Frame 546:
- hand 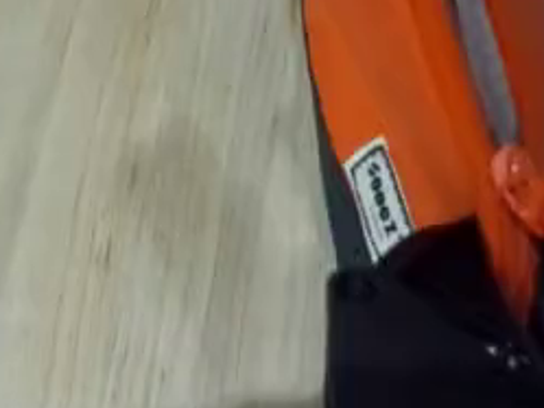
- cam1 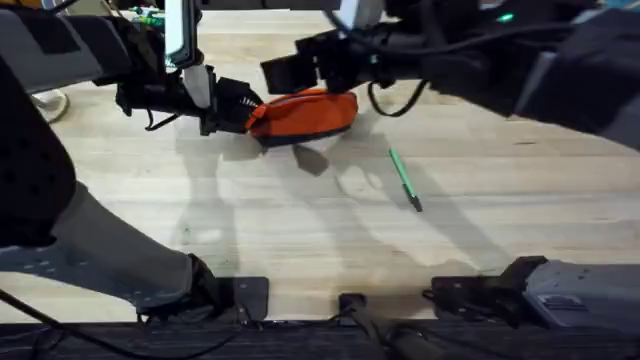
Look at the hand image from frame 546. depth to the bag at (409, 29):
19.5 cm
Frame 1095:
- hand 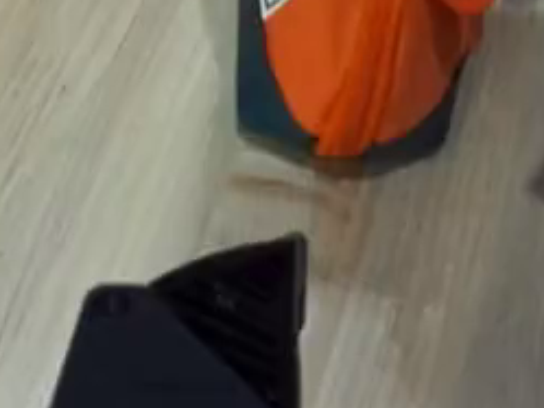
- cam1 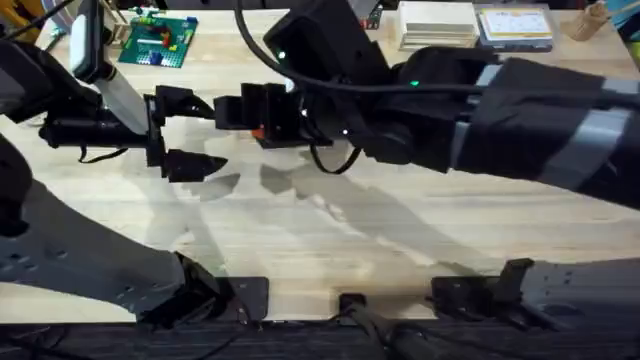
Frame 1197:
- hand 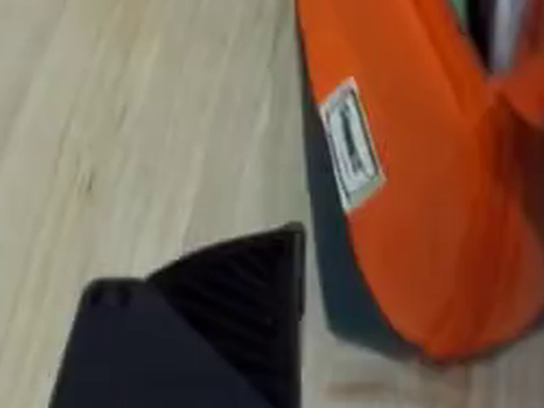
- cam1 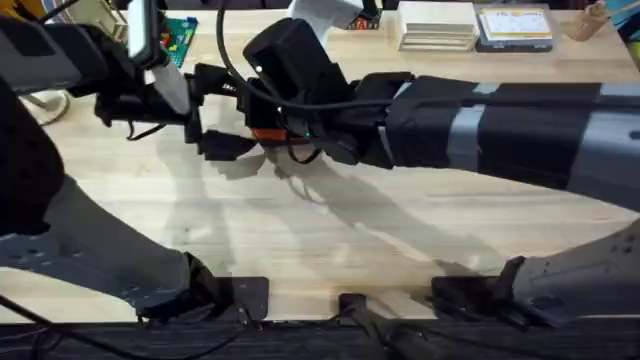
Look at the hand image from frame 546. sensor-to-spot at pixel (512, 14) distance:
20.1 cm
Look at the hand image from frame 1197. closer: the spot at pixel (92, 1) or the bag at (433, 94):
the bag at (433, 94)
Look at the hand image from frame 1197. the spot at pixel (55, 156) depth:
30.8 cm
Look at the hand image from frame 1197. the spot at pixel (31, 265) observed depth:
29.1 cm
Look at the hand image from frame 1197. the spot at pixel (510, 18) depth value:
21.1 cm
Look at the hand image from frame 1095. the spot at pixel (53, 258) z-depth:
28.2 cm
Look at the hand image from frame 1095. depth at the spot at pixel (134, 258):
28.2 cm
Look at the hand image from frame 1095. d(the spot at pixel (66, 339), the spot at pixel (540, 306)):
16.4 cm
